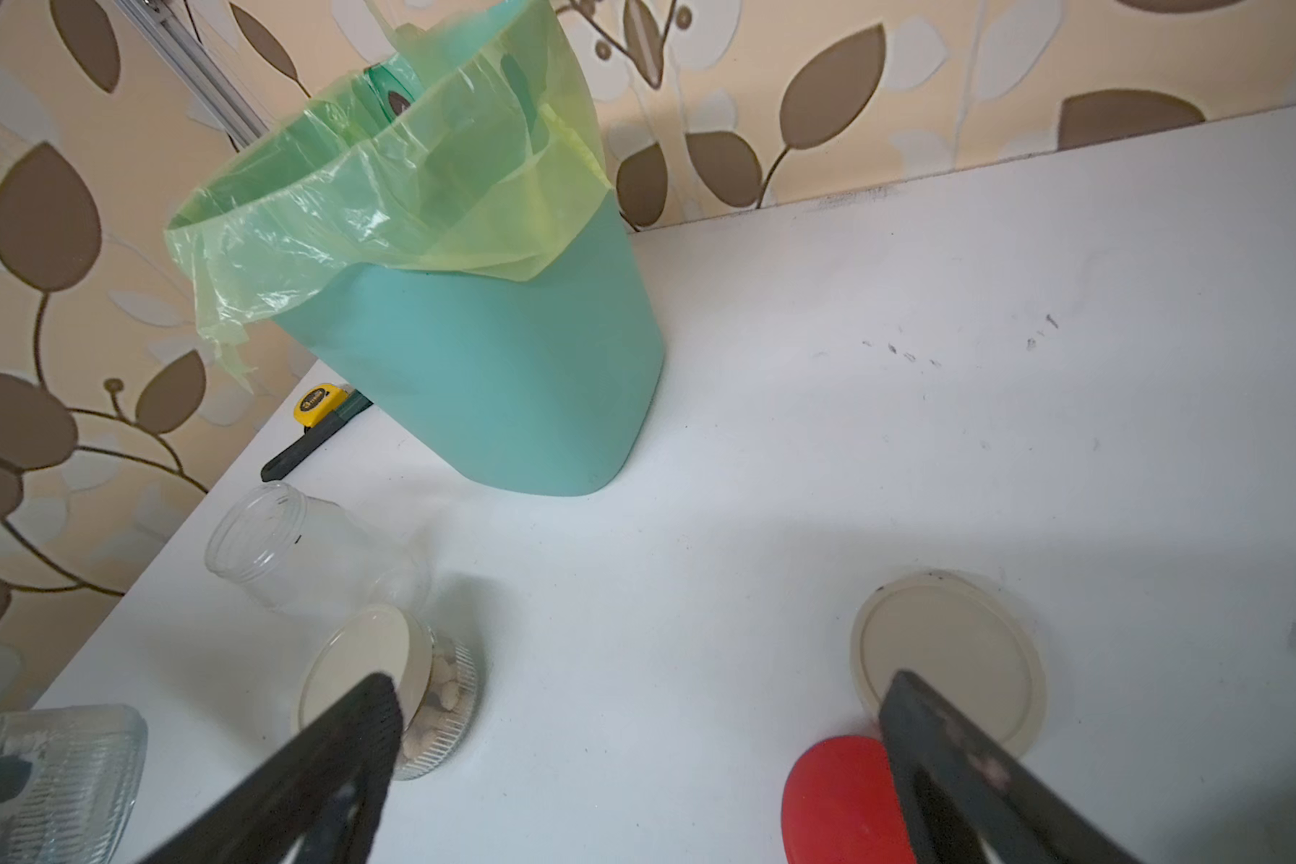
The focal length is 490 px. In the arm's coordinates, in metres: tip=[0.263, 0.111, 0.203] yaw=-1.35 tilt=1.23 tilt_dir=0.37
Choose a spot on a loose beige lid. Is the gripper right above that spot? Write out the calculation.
Loose beige lid: at (950, 660)
Where the gripper would land: (778, 812)
Offset right in the image ≈ 0.089 m
Offset up in the image ≈ 0.054 m
Image right, in the arm's axes = (cos(yaw), sin(yaw)) = (cos(-1.35), sin(-1.35)) = (0.219, -0.976)
Image up, in the arm's axes = (-sin(yaw), cos(yaw)) = (0.976, 0.219)
Move = offset right · image right + offset up · image up = 0.089 · (0.219, -0.976) + 0.054 · (0.976, 0.219) = (0.072, -0.075) m
New position = tip + move = (0.263, 0.111) + (0.072, -0.075) = (0.335, 0.036) m
Distance to move = √(0.072² + (-0.075)²) = 0.104 m
Lined up (within 0.02 m)? 0.104 ≥ 0.02, so no
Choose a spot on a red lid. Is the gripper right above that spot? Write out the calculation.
Red lid: at (838, 803)
Where the gripper would land: (778, 812)
Offset right in the image ≈ 0.025 m
Offset up in the image ≈ 0.002 m
Image right, in the arm's axes = (cos(yaw), sin(yaw)) = (cos(-1.35), sin(-1.35)) = (0.219, -0.976)
Image up, in the arm's axes = (-sin(yaw), cos(yaw)) = (0.976, 0.219)
Move = offset right · image right + offset up · image up = 0.025 · (0.219, -0.976) + 0.002 · (0.976, 0.219) = (0.007, -0.024) m
New position = tip + move = (0.263, 0.111) + (0.007, -0.024) = (0.270, 0.087) m
Distance to move = √(0.007² + (-0.024)²) = 0.025 m
Lined up (within 0.02 m)? 0.025 ≥ 0.02, so no
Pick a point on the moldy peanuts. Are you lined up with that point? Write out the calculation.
Moldy peanuts: at (442, 695)
Where the gripper would land: (778, 812)
Offset right in the image ≈ -0.191 m
Offset up in the image ≈ 0.057 m
Image right, in the arm's axes = (cos(yaw), sin(yaw)) = (cos(-1.35), sin(-1.35)) = (0.219, -0.976)
Image up, in the arm's axes = (-sin(yaw), cos(yaw)) = (0.976, 0.219)
Move = offset right · image right + offset up · image up = -0.191 · (0.219, -0.976) + 0.057 · (0.976, 0.219) = (0.014, 0.199) m
New position = tip + move = (0.263, 0.111) + (0.014, 0.199) = (0.277, 0.310) m
Distance to move = √(0.014² + 0.199²) = 0.199 m
Lined up (within 0.02 m)? 0.199 ≥ 0.02, so no
